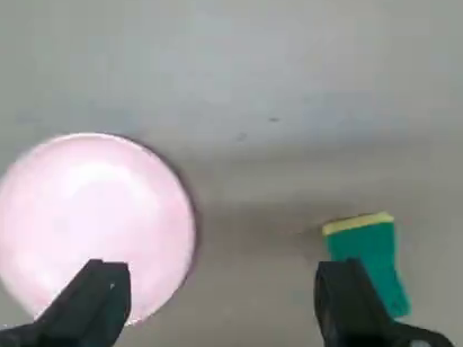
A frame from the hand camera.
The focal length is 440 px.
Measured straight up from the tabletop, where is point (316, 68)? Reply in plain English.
Its height is 0 centimetres.
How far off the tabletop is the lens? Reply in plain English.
It's 44 centimetres up.
